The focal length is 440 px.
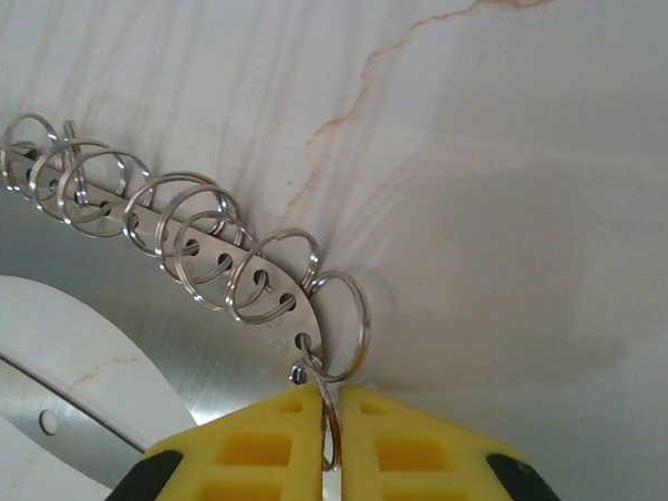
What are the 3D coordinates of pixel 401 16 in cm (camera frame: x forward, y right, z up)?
(8.8, 1.4, 4.8)

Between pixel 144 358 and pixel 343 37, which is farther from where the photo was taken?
pixel 144 358

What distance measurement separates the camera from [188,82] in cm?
10.6

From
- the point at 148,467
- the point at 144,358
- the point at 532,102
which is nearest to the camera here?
the point at 148,467

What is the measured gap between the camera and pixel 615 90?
77 millimetres

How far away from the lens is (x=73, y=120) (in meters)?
0.119

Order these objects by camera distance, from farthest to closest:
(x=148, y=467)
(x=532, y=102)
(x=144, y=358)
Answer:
(x=144, y=358) > (x=532, y=102) > (x=148, y=467)

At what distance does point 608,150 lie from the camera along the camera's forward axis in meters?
0.078

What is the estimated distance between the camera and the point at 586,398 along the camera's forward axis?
0.081m

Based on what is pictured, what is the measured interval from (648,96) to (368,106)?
0.050m

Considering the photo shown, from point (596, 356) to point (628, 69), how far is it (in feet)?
0.169

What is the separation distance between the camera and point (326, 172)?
96mm

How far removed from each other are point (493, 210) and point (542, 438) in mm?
45

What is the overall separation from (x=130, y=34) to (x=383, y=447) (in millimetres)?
114

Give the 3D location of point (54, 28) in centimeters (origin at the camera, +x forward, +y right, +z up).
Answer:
(12.0, -7.8, 6.2)

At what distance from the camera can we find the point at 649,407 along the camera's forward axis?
0.078 meters

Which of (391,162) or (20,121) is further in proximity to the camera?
(20,121)

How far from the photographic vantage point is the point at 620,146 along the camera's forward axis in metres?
0.077

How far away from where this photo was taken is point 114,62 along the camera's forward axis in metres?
0.113

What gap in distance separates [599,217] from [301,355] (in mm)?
66

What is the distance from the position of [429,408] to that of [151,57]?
107mm

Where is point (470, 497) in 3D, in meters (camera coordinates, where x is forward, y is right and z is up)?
(0.057, 0.018, -0.032)
